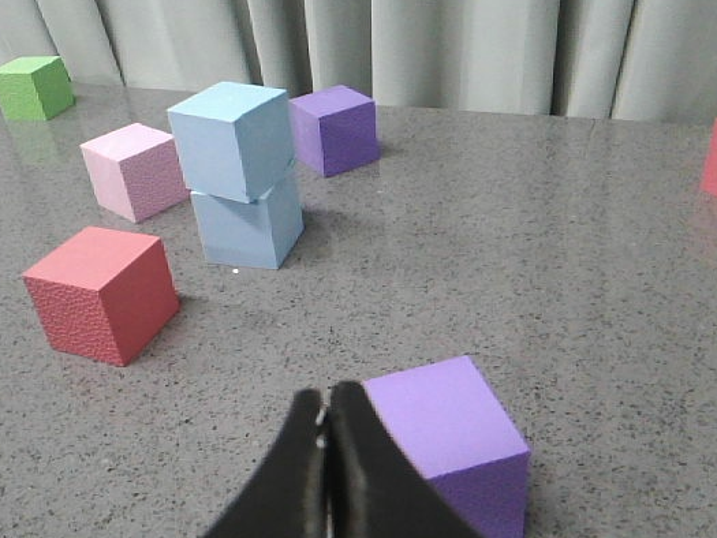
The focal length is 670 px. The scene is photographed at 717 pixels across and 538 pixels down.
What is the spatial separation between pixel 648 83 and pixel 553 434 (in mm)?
433

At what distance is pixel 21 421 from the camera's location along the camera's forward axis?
1.267 ft

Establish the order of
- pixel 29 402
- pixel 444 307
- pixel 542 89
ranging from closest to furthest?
1. pixel 29 402
2. pixel 444 307
3. pixel 542 89

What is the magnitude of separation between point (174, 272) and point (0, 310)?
12.5 centimetres

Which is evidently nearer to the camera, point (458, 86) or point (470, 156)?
point (470, 156)

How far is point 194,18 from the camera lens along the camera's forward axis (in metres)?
0.799

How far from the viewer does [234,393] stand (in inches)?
15.47

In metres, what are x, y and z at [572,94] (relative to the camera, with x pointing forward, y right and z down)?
(0.693, 0.216, -0.176)

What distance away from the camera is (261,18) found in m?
0.773

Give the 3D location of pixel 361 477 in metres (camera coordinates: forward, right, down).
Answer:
(0.084, 0.000, 0.026)

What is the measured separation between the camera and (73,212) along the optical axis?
600mm

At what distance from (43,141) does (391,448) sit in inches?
30.26

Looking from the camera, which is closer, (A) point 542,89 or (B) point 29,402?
(B) point 29,402

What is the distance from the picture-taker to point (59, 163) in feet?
2.276

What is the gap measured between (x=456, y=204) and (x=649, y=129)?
230 millimetres

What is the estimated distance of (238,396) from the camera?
392mm

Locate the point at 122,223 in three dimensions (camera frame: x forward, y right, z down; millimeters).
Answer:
(576, -206, -40)

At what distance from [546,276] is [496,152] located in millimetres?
203

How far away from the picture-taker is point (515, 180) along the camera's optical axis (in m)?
0.589

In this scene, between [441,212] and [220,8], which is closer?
[441,212]

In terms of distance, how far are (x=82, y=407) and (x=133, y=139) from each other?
268 mm

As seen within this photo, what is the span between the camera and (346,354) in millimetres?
417

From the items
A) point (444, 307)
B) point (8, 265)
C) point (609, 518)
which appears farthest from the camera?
point (8, 265)
